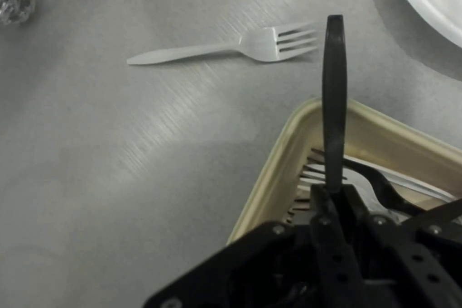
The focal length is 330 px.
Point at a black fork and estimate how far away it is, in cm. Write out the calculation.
Location: (334, 99)
Endpoints: (322, 103), (347, 103)
Size in the image = 347 - 322 = 25 px
Actual size: about 1.2 cm
Depth = focal length * actual size / size in the image = 330 * 1.2 / 25 = 15.8 cm
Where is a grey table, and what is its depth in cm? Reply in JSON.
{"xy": [115, 190], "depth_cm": 27.6}
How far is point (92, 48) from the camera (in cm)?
26.4
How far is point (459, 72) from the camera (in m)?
0.215
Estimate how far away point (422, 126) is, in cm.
22.3
